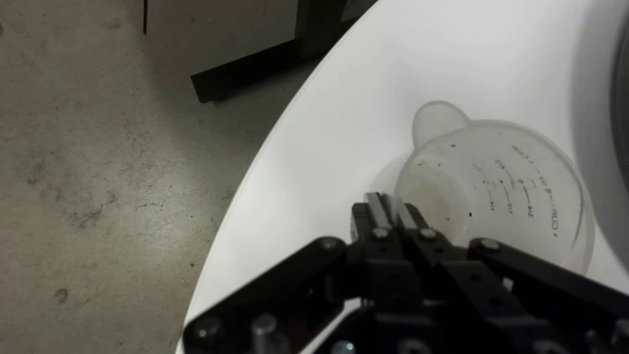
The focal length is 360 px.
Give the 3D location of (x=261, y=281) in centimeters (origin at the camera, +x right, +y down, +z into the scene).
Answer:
(-1.5, 2.9, 10.2)

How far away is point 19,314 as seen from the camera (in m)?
0.90

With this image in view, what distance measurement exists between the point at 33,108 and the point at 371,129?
104.4 cm

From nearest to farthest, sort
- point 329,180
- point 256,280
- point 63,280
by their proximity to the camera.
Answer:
1. point 256,280
2. point 329,180
3. point 63,280

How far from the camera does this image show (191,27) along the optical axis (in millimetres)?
971

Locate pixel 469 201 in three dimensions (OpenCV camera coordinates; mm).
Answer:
(87, 13, 202)

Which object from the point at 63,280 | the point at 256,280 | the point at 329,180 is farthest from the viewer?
the point at 63,280

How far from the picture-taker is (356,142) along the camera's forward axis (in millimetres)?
222

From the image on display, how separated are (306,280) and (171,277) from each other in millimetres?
943

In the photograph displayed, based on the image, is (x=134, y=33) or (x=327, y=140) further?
(x=134, y=33)

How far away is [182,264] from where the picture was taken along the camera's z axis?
37.12 inches

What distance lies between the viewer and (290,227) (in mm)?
216

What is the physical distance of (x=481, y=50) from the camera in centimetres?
23.1

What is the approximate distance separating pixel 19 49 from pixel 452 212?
1.16 m

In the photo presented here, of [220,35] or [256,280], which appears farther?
[220,35]

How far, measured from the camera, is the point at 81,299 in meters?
0.92

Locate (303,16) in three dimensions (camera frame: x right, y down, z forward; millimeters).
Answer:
(-22, -318, 712)

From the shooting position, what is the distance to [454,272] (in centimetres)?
10.1

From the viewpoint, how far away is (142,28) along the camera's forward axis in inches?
37.80

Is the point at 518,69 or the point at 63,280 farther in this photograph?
the point at 63,280

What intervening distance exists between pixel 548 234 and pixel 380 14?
158 millimetres

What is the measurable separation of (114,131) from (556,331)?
3.446 feet

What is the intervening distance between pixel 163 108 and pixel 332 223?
34.28 inches
